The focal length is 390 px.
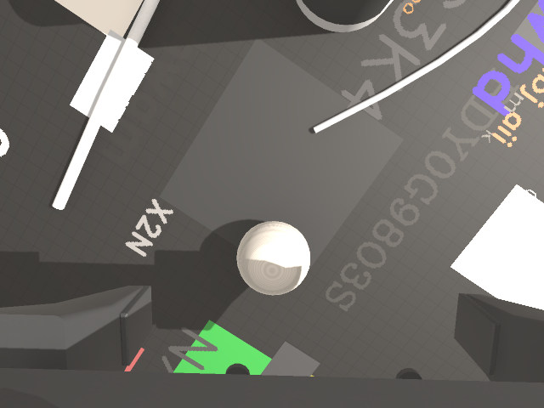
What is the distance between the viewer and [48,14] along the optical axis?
21.2cm

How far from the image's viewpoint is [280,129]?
0.717 ft

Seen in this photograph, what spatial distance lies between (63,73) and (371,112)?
0.568 ft

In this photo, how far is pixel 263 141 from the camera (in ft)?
0.722

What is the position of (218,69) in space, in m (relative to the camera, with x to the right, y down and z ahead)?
(-0.029, -0.074, 0.214)

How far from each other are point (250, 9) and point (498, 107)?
0.144m

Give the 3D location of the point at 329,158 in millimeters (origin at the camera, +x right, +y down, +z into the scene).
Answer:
(32, -26, 220)

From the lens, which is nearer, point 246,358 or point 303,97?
point 303,97

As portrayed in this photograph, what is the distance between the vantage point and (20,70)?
21.8cm

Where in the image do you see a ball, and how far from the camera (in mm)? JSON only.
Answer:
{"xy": [273, 257], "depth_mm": 192}

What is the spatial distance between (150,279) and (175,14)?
152 millimetres

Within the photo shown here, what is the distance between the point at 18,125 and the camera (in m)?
0.224

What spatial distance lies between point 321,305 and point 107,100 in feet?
0.560

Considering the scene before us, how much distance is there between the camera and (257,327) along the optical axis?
0.792 ft

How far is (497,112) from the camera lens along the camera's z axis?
0.212m

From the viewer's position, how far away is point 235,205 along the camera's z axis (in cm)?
22.8

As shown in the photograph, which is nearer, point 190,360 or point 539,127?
point 539,127
